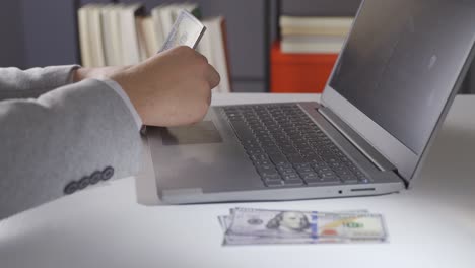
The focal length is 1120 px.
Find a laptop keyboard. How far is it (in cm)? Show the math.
Location: (289, 146)
Edges: (223, 110), (366, 182)
Apparent size = √((366 - 223)² + (182 - 110)²) = 160 px
Real size ≈ 18.3 cm
Depth = focal length · real size / apparent size = 1120 · 18.3 / 160 = 128.1 cm
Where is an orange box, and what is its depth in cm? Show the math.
Location: (299, 71)
Edges: (270, 71), (331, 70)
Apparent size = √((331 - 270)² + (71 - 70)²) = 61 px
Real size ≈ 14.0 cm
Depth = focal length · real size / apparent size = 1120 · 14.0 / 61 = 257.0 cm
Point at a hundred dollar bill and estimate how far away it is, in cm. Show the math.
Location: (285, 240)
Edges: (224, 236), (383, 240)
Apparent size = √((383 - 224)² + (240 - 236)²) = 159 px
Real size ≈ 15.0 cm
Depth = focal length · real size / apparent size = 1120 · 15.0 / 159 = 105.7 cm
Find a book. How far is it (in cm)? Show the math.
Location: (216, 50)
Edges: (211, 17), (224, 91)
Apparent size = √((224 - 211)² + (91 - 17)²) = 75 px
Real size ≈ 16.8 cm
Depth = focal length · real size / apparent size = 1120 · 16.8 / 75 = 250.9 cm
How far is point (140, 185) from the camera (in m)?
1.200
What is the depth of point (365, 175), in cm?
118.0
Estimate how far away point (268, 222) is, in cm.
108.3
